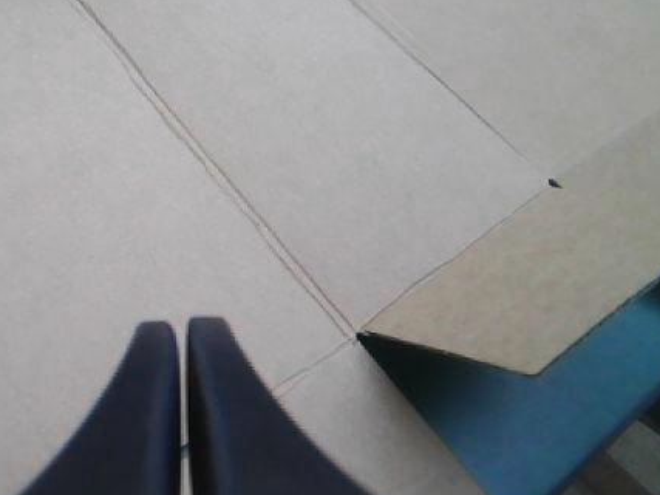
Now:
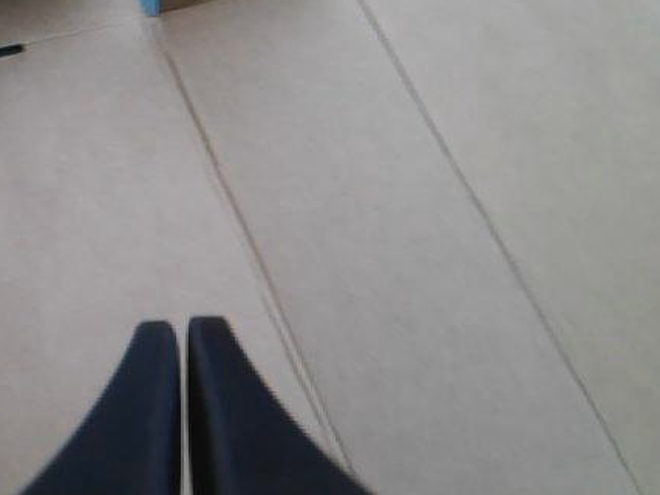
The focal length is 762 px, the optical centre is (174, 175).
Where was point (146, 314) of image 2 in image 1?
[32, 111]
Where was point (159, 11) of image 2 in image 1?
out of view
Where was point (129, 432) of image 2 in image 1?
on the gripper
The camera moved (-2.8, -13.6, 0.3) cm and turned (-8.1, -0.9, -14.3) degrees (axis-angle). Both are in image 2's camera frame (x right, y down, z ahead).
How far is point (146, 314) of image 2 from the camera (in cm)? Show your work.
Match in image 1: (32, 111)
Lens distortion: small
Without the rotation = (32, 111) rotated by (8.1, 0.9, 14.3) degrees = (75, -31)
Parallax in y = -31 - 314 = -345 px
Pixels from centre = -31 - 175 = -206 px
Depth = (focal length · move down - pixels from centre · move ahead) / parallax = (762 · (-13.6) - (-206) · 0.3) / (-345) = (-10363.2 - (-61.8)) / (-345) = -10301.4 / (-345) = 29.9 cm
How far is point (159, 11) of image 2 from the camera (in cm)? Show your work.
Match in image 1: out of view, so can't triangulate
Depth ≈ 36.3 cm
